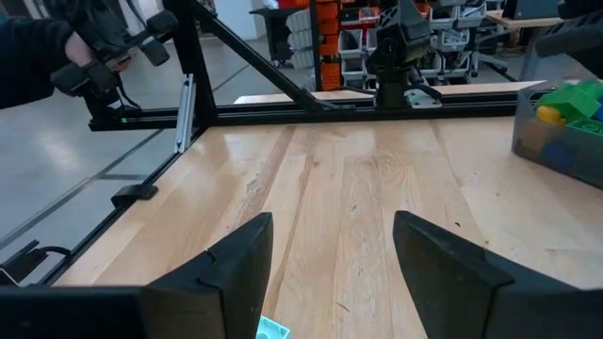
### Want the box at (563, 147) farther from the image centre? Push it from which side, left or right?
left

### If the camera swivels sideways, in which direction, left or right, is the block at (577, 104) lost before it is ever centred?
left

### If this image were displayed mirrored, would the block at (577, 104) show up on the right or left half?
left

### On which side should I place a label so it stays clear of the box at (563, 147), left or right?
left

